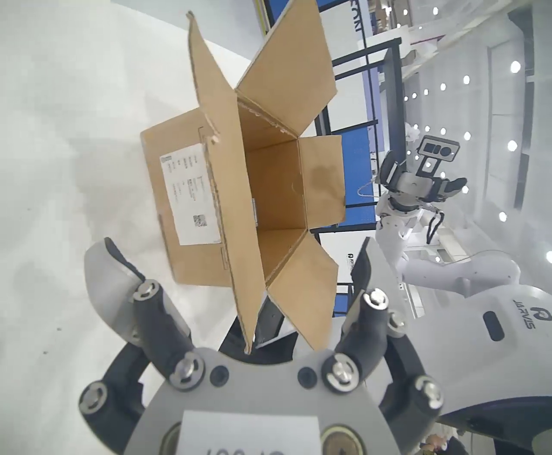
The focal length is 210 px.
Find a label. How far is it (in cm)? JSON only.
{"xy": [184, 166], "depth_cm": 26.4}
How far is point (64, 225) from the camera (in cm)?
20.1
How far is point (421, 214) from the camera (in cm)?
47.0
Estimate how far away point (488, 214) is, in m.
4.38
